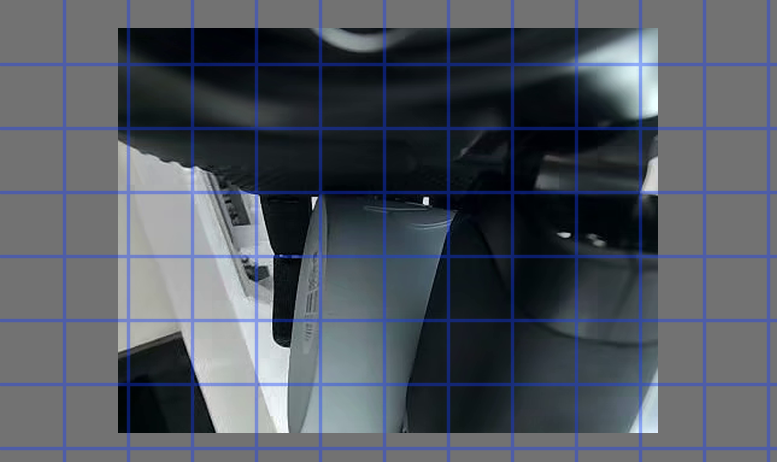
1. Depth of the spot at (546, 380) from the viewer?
approx. 0.060 m
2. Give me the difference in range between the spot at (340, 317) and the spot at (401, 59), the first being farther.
approx. 0.029 m
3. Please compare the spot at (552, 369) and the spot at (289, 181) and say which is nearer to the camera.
the spot at (552, 369)
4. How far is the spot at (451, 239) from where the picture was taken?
approx. 0.074 m
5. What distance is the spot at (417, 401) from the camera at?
approx. 0.082 m
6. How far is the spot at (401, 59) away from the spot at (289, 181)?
approx. 0.050 m
